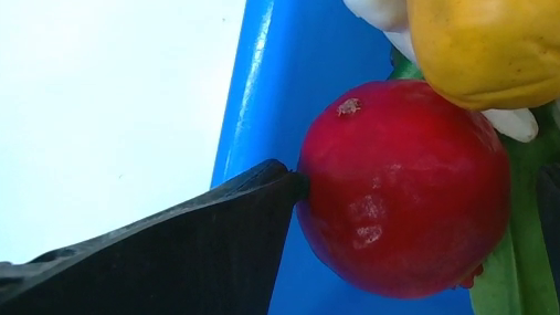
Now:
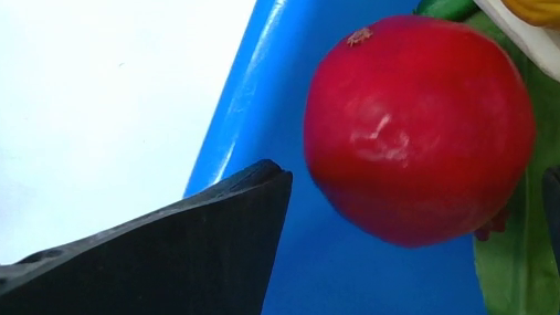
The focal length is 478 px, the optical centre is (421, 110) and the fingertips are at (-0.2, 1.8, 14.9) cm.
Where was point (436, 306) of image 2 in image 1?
out of view
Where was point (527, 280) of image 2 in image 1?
out of view
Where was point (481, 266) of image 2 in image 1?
out of view
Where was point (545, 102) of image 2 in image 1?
[517, 157]
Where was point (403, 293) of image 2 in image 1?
out of view
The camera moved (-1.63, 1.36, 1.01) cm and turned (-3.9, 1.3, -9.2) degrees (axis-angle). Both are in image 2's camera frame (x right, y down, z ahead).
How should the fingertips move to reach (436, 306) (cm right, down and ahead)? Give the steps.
Same point in image 1: out of view, so can't triangulate
Depth ≈ 19.7 cm
Right of the camera = (x − centre x) × depth ÷ focal length = (436 − 421) × 19.7 ÷ 478 = 0.6 cm
Down from the camera = (y − centre y) × depth ÷ focal length = (306 − 110) × 19.7 ÷ 478 = 8.1 cm
From the fingertips = (right, down, depth) − fingertips = (0.6, 8.1, 19.7) − (-0.2, 1.8, 14.9) = (0.8, 6.3, 4.8) cm
Between the fingers? no
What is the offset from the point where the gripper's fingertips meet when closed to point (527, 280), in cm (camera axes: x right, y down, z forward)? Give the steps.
Same point in image 1: out of view, so can't triangulate
Depth ≈ 17.7 cm
Right of the camera = (x − centre x) × depth ÷ focal length = (527 − 421) × 17.7 ÷ 478 = 3.9 cm
Down from the camera = (y − centre y) × depth ÷ focal length = (280 − 110) × 17.7 ÷ 478 = 6.3 cm
From the fingertips = (right, down, depth) − fingertips = (3.9, 6.3, 17.7) − (-0.2, 1.8, 14.9) = (4.1, 4.5, 2.8) cm
Between the fingers? no
